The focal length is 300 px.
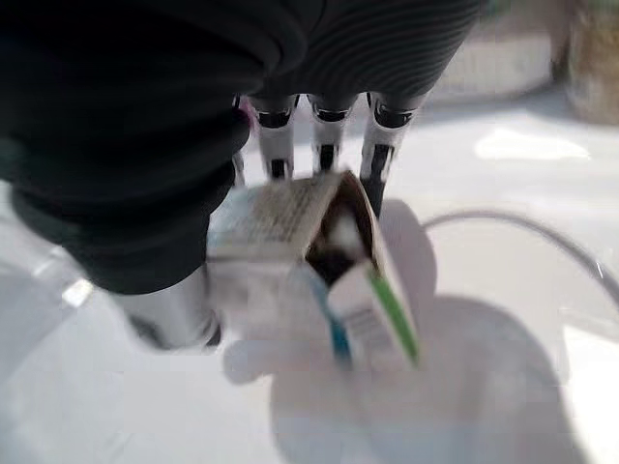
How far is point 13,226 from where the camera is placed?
0.852 feet

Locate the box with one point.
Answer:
[290,232]
